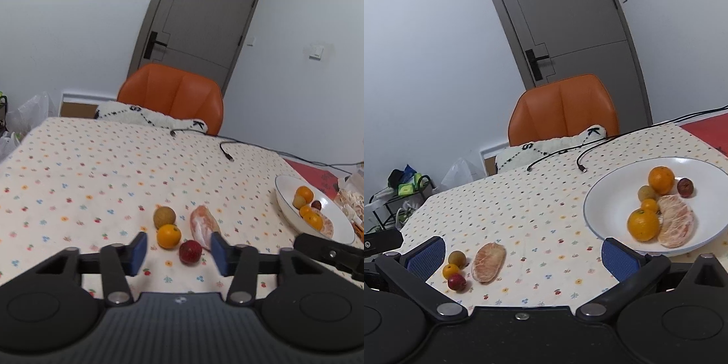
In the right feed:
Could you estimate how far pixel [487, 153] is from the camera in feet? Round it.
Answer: 6 feet
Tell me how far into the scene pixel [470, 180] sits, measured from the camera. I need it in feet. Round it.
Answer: 6 feet
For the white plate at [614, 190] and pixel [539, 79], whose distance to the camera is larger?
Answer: pixel [539, 79]
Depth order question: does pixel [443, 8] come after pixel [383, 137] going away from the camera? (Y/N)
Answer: N
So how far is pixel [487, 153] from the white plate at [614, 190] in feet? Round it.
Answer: 5 feet
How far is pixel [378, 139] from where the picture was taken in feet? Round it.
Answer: 6 feet
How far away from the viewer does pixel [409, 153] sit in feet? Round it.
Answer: 6 feet
